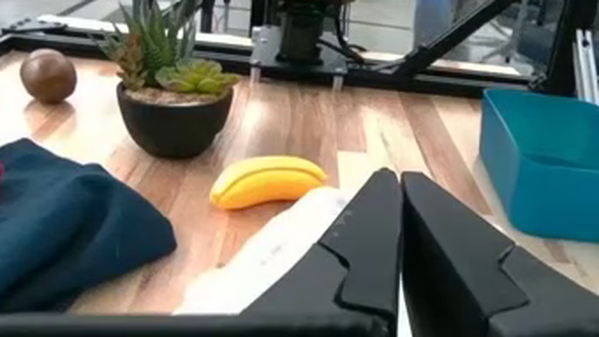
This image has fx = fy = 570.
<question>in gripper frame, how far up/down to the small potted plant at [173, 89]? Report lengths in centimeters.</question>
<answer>down: 10.7</answer>
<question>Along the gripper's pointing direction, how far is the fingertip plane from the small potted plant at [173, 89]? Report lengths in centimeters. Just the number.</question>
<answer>38.6</answer>
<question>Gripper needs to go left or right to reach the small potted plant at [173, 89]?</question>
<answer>left</answer>
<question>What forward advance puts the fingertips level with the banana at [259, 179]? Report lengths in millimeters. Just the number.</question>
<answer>308</answer>
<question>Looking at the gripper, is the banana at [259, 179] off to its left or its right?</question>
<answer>left</answer>
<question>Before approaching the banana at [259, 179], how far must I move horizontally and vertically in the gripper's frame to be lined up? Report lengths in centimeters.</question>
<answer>left: 8.7 and down: 15.5</answer>
